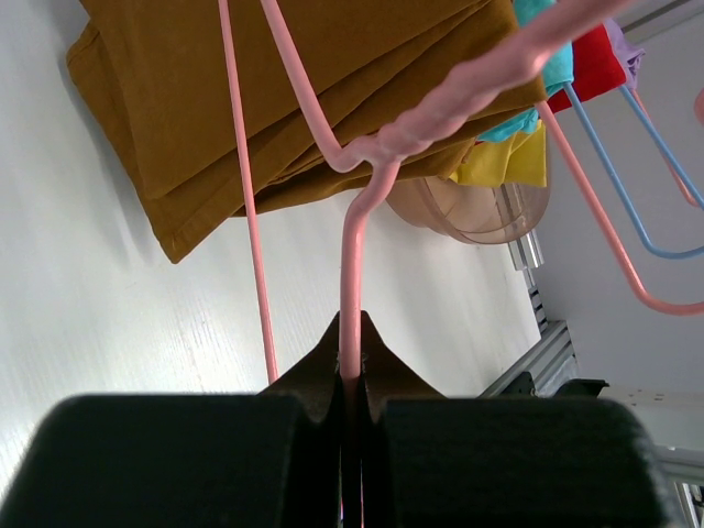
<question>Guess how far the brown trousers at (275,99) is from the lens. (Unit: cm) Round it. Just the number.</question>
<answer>21</answer>
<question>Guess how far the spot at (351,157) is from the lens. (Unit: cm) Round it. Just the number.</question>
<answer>10</answer>
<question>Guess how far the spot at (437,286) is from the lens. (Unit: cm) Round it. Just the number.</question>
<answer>61</answer>
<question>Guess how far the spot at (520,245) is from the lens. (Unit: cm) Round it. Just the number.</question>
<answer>77</answer>
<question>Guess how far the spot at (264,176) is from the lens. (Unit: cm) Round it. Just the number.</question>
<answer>24</answer>
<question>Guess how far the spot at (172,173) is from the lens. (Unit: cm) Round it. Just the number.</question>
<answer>28</answer>
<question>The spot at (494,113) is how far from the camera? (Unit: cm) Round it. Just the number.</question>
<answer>18</answer>
